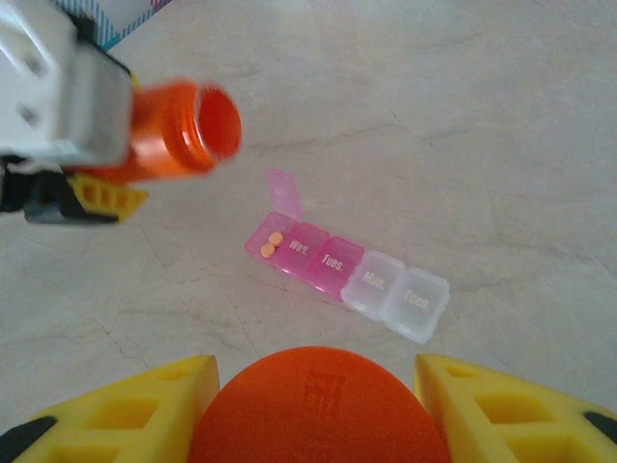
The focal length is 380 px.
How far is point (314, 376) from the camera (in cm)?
7.4
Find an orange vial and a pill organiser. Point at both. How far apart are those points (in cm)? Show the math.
Orange vial: at (185, 122), depth ≈ 18.6 cm
Pill organiser: at (395, 294), depth ≈ 23.9 cm
Difference in the image plane ≈ 14.9 cm
Depth difference = 23.9 − 18.6 = 5.3 cm
Distance = √(difference in the image plane² + depth difference²) = √(14.9² + 5.3²) = 15.8 cm
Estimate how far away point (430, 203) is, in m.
0.286
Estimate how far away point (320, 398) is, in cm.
7.2
